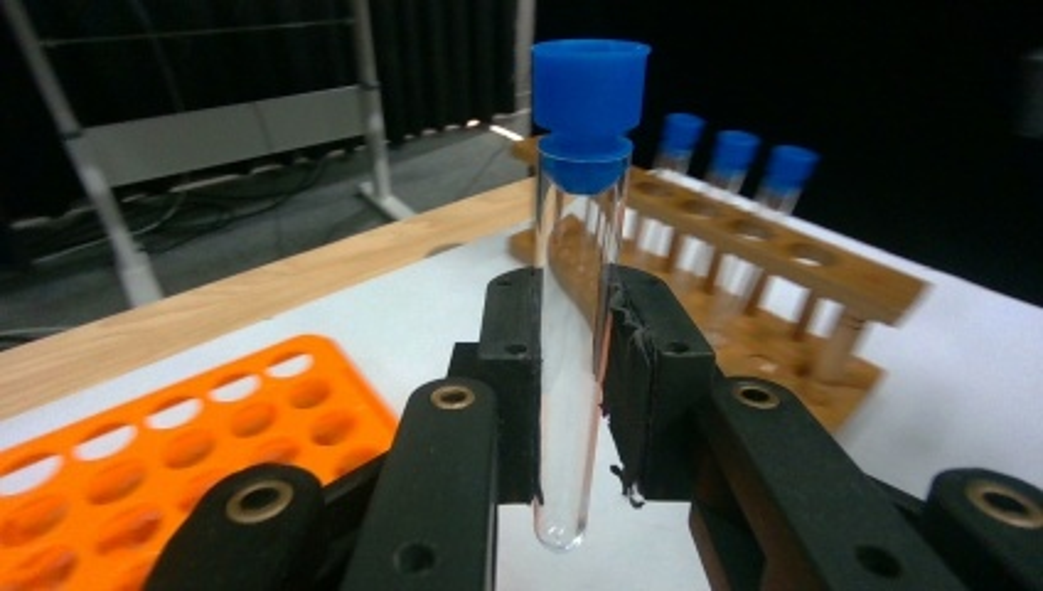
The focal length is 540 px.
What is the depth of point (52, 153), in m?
1.631
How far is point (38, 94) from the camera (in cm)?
154.8
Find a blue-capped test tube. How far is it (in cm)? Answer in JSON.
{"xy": [589, 72], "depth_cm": 5.9}
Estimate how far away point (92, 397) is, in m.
0.272
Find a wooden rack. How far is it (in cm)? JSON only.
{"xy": [768, 348], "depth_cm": 29.9}
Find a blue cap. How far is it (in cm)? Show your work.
Position in the image: (790, 163)
Opposite edges: (792, 146), (792, 188)
Size in pixels = 188 - 146 = 42 px
Physical size ≈ 1.9 cm
Distance from the camera = focal length · physical size / size in pixels = 540 · 1.9 / 42 = 24.4 cm
